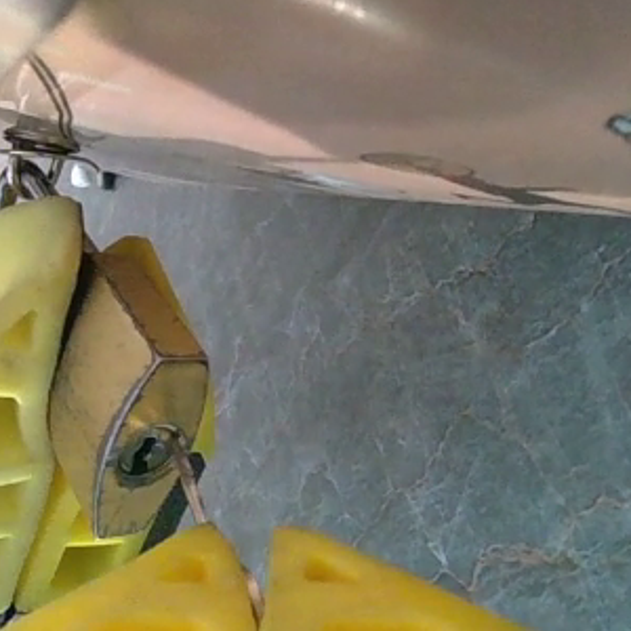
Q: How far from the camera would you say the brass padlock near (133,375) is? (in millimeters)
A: 99mm
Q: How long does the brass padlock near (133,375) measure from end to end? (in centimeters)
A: 3.3cm
